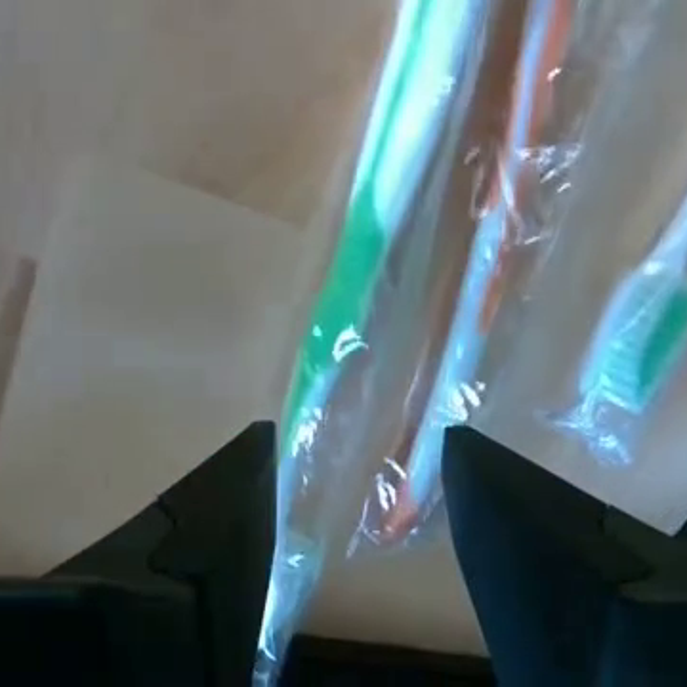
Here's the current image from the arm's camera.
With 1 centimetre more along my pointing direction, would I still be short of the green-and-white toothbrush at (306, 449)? Yes
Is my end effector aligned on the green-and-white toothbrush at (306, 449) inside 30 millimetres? Yes
